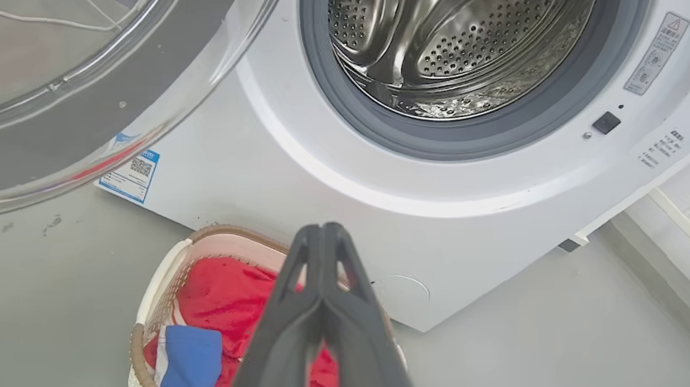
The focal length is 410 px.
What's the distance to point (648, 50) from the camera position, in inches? Around 16.5 in
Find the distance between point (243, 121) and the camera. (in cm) Around 49.8 cm
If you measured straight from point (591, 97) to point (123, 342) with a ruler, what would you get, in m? Around 0.620 m
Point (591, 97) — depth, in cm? Around 45.7 cm
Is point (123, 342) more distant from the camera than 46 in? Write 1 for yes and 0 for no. 0
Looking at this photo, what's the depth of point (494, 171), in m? Around 0.530 m
